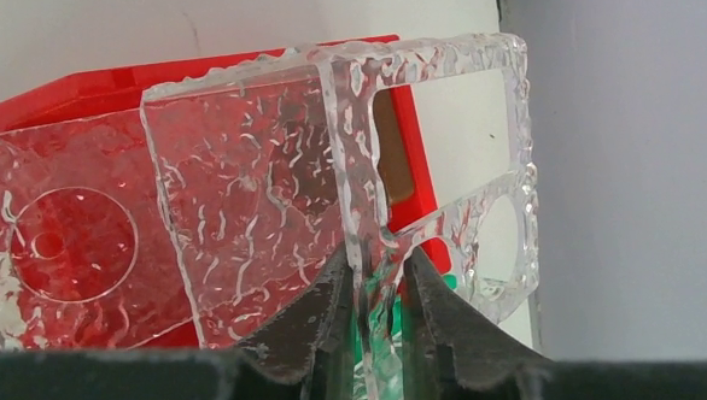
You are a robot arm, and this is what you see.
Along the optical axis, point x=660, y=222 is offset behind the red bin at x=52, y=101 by 159 mm.
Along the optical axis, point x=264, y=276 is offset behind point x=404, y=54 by 60 mm.
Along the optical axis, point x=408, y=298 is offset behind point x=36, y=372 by 70 mm.
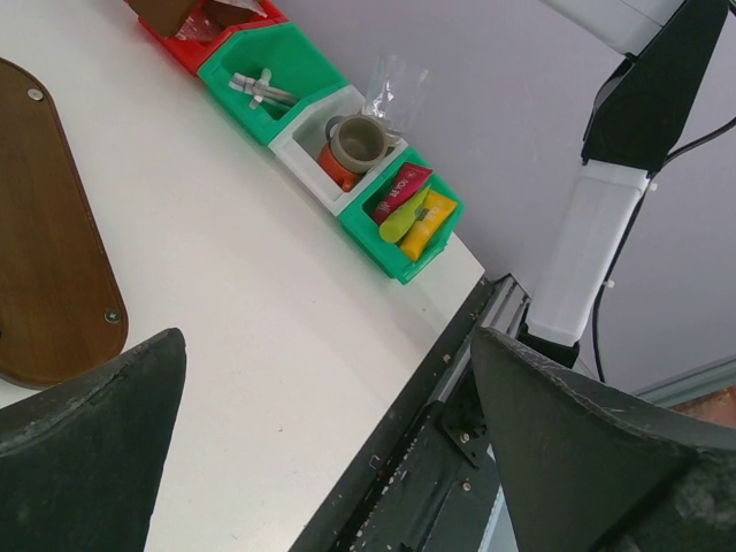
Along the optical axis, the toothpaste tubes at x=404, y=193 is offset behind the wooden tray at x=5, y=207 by 333 mm.
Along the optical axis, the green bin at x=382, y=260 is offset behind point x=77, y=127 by 167 mm.
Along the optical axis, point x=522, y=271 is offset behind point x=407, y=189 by 203 mm.
